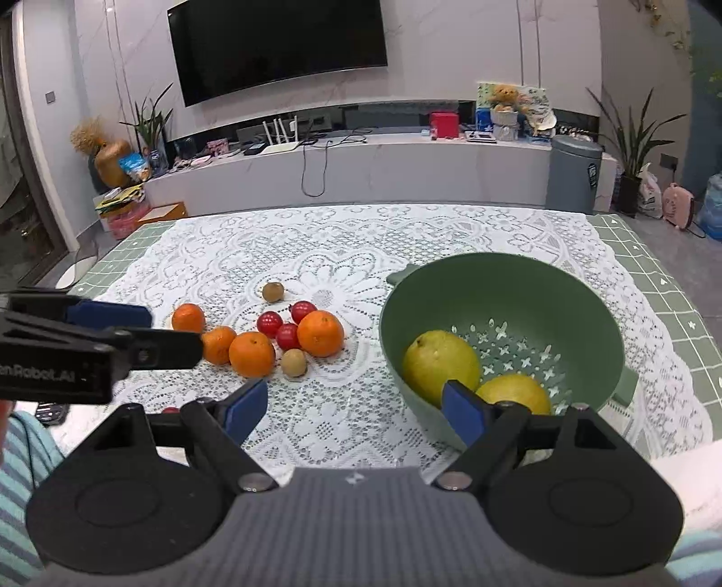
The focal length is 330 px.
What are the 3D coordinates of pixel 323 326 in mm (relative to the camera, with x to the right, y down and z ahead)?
(-31, 21, 325)

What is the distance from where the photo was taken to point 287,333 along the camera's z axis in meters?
0.345

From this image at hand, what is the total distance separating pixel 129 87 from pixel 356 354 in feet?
8.187

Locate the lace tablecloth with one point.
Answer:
[343,420]

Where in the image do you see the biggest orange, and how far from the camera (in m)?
(321,333), 0.323 m

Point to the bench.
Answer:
(659,270)

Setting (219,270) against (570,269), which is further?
(219,270)

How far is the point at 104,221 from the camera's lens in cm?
193.7

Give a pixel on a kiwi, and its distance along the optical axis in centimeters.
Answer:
[294,361], 31.7 centimeters

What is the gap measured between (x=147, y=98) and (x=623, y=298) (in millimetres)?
2539

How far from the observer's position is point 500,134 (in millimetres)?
1443

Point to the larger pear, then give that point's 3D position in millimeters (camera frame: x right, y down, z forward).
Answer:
(440, 366), at (61, 45, 237)

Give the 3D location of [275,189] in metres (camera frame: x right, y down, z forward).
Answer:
(-0.434, -0.618, 1.723)

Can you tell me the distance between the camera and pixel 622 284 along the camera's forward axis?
0.368 metres

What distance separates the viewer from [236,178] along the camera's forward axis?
1.717 meters

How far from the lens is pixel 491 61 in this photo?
4.276 feet

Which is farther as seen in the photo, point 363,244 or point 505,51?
point 505,51

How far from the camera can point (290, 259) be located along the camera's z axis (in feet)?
1.666

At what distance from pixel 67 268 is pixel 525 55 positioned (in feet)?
10.620

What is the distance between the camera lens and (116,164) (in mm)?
1759

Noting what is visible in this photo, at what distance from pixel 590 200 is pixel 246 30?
1.907 meters
